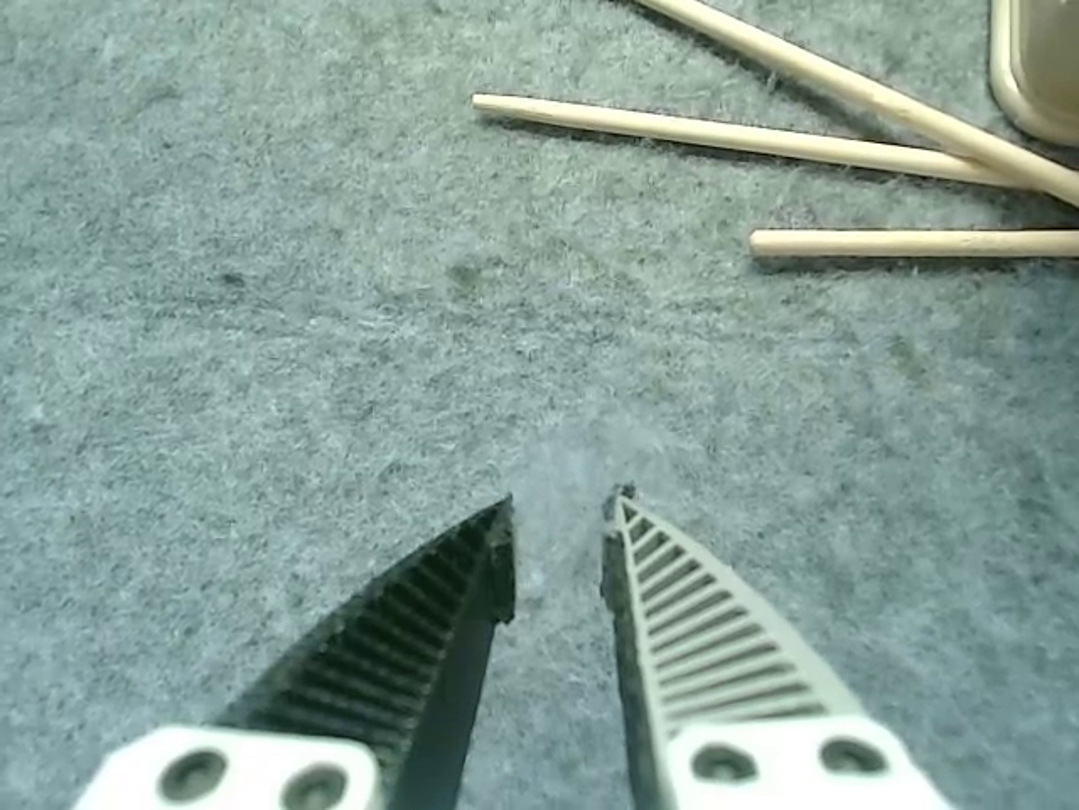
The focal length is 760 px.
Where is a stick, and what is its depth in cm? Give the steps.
Pixel: (579, 117)
Opposite edges: (472, 101), (997, 172)
Size in pixels = √((997 - 472)² + (172 - 101)²) = 530 px
Actual size ≈ 12.5 cm
Distance = focal length · actual size / size in pixels = 760 · 12.5 / 530 = 17.9 cm
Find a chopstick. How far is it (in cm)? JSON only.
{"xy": [766, 243], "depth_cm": 17.4}
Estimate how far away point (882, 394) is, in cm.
16.5
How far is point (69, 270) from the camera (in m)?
0.206
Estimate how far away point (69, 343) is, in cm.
20.0
